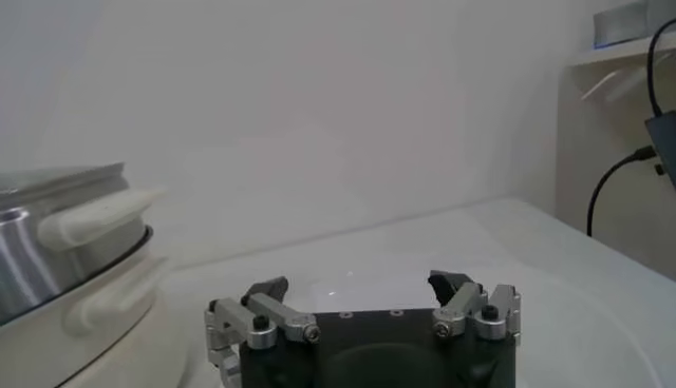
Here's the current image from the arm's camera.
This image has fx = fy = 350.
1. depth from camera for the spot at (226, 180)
61.4 cm
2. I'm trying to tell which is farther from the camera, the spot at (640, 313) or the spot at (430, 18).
The spot at (430, 18)
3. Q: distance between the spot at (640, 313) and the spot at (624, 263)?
9.1 cm
